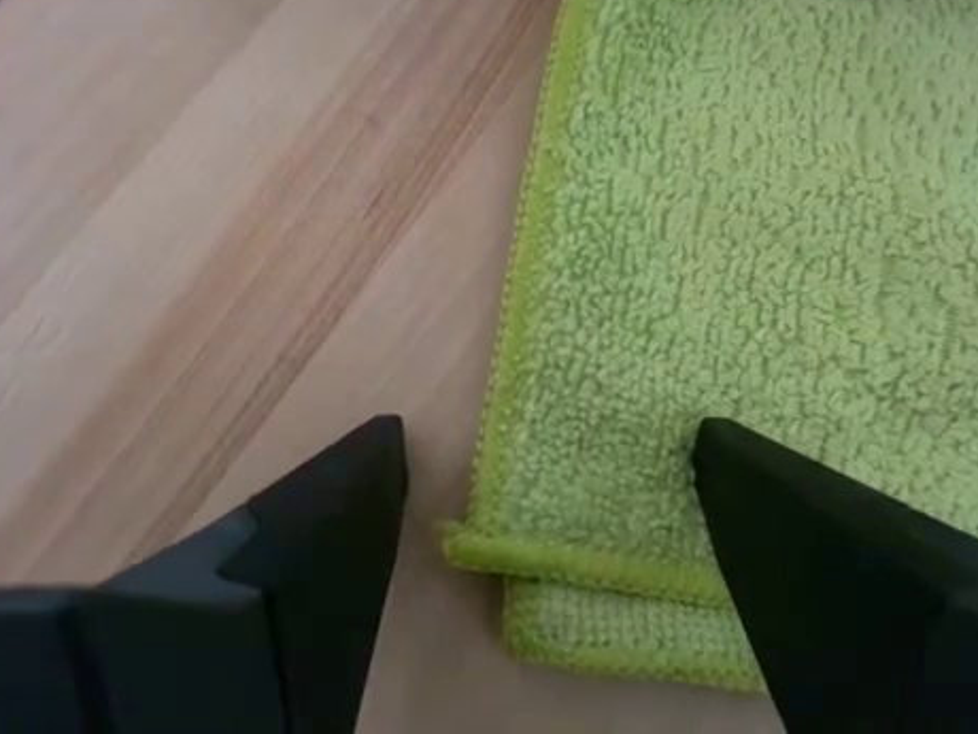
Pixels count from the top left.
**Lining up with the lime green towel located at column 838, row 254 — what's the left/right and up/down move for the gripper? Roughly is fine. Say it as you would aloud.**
Two inches to the right and one inch up.

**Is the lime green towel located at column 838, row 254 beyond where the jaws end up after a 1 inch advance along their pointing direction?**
Nope.

